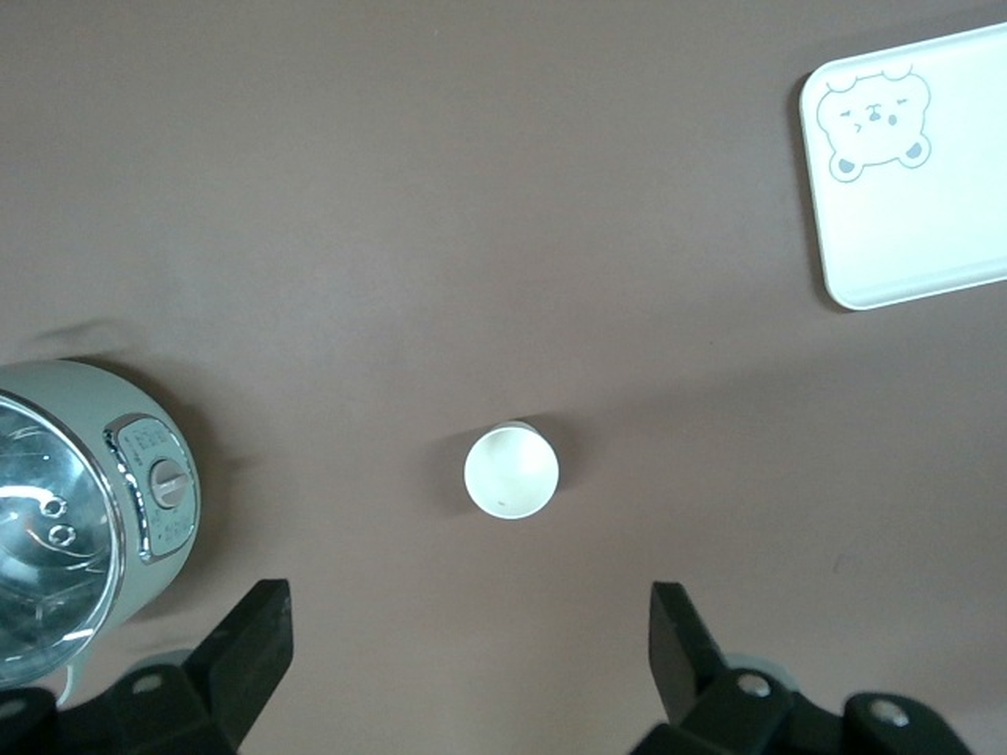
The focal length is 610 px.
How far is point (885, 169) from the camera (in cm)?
54.9
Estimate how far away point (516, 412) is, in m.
0.58
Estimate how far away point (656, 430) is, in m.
0.58
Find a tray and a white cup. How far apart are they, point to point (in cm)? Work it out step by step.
Tray: pixel (903, 121), depth ≈ 54.4 cm
White cup: pixel (512, 464), depth ≈ 51.2 cm
Offset in the image plane ≈ 46.5 cm
Depth offset = 54.4 - 51.2 = 3.2 cm
Total distance = √(offset in the image plane² + depth offset²) = √(46.5² + 3.2²) = 46.6 cm
